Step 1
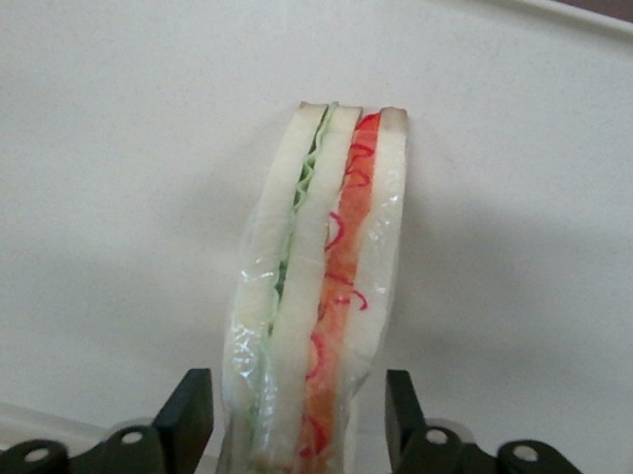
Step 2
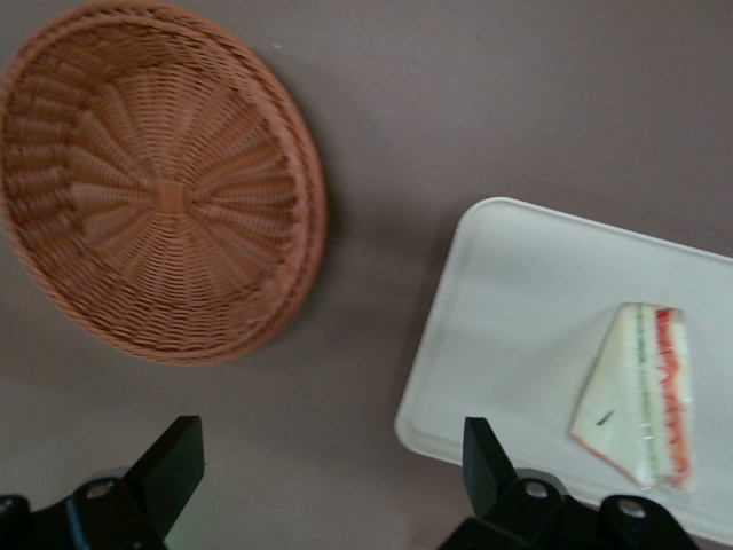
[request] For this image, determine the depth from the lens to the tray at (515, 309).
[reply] Approximately 15.7 inches.
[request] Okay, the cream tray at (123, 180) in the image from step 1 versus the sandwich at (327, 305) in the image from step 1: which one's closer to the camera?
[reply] The sandwich.
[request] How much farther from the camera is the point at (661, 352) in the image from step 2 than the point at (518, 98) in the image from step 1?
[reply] 7.1 inches.
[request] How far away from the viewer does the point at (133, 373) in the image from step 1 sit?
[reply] Approximately 9.6 inches.
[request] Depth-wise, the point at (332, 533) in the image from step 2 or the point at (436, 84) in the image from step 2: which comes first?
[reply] The point at (436, 84) in the image from step 2.
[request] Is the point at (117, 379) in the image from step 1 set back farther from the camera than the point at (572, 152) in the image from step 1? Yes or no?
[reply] Yes.
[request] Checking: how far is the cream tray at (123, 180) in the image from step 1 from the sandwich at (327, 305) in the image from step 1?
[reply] Approximately 5.0 inches.
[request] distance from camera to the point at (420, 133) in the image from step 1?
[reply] Approximately 7.9 inches.
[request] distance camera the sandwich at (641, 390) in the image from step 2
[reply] Approximately 15.2 inches.
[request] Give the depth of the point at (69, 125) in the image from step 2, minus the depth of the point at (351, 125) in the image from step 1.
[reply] 8.0 inches.
